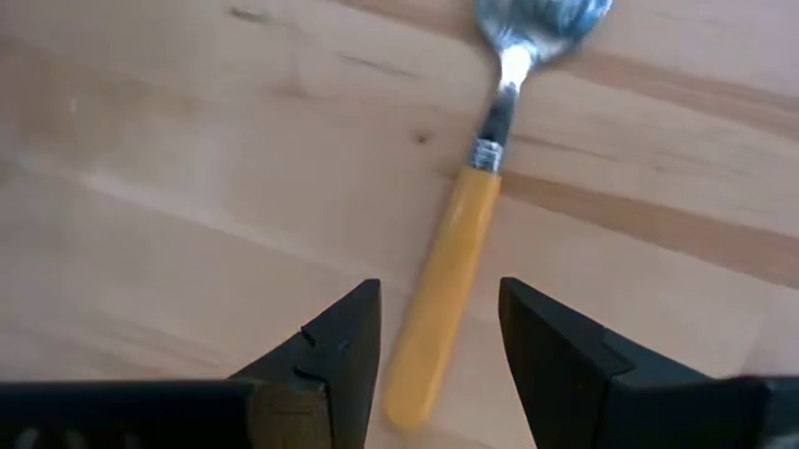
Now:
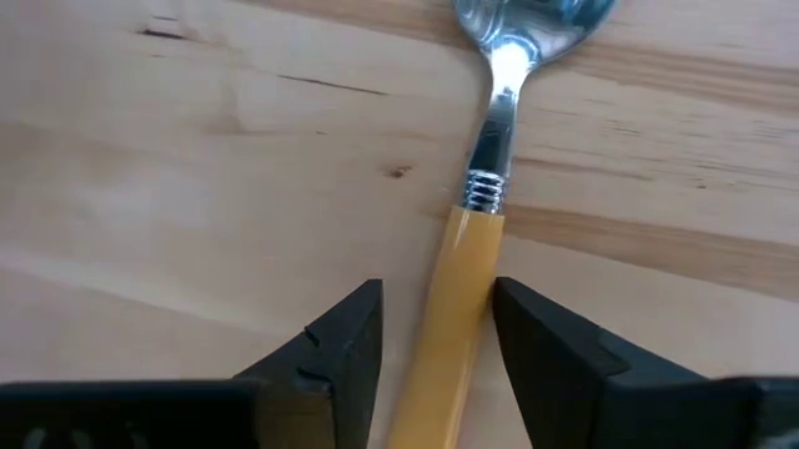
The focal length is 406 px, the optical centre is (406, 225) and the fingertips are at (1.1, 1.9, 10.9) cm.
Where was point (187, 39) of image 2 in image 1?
[266, 21]
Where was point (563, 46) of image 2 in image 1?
[557, 52]
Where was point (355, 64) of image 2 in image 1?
[396, 52]
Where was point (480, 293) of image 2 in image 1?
[477, 238]
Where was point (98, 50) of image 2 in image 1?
[195, 23]
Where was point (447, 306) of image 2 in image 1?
[450, 246]
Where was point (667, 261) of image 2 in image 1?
[625, 225]
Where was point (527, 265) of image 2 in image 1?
[516, 220]
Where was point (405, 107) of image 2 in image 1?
[431, 89]
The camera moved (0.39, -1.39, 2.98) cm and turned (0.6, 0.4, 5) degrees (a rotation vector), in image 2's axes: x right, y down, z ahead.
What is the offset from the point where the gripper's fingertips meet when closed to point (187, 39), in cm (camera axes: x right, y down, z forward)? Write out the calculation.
In image 1: (266, 21)
Lens distortion: small
Without the rotation = (266, 21) rotated by (-0.6, -0.4, -5) degrees = (246, 39)
Shift in x = 246 - 187 = 59 px
Pixels from centre = 246 - 406 = -160 px
Depth = (focal length * move right - pixels from centre * move ahead) / shift = (406 * 0.39 - (-160) * 2.98) / 59 = (158.34 - (-476.8)) / 59 = 635.14 / 59 = 10.8 cm
Right of the camera = (x - centre x) * depth / focal length = (187 - 406) * 10.8 / 406 = -5.8 cm
Down from the camera = (y - centre y) * depth / focal length = (39 - 225) * 10.8 / 406 = -4.9 cm
Offset = (right, down, depth) - fingertips = (-5.8, -4.9, 10.8) - (1.1, 1.9, 10.9) = (-6.9, -6.8, -0.1) cm
Between the fingers? no
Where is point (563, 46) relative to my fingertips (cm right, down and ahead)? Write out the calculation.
In image 1: (557, 52)
Lens distortion: small
Without the rotation = (557, 52) rotated by (-0.6, -0.4, -5) degrees = (538, 45)
Shift in x = 538 - 563 = -25 px
Pixels from centre = 538 - 406 = 132 px
Depth = (focal length * move right - pixels from centre * move ahead) / shift = (406 * 0.39 - 132 * 2.98) / (-25) = (158.34 - 393.36) / (-25) = -235.02 / (-25) = 9.4 cm
Right of the camera = (x - centre x) * depth / focal length = (563 - 406) * 9.4 / 406 = 3.6 cm
Down from the camera = (y - centre y) * depth / focal length = (46 - 225) * 9.4 / 406 = -4.1 cm
Offset = (right, down, depth) - fingertips = (3.6, -4.1, 9.4) - (1.1, 1.9, 10.9) = (2.5, -6.0, -1.5) cm
Between the fingers? no
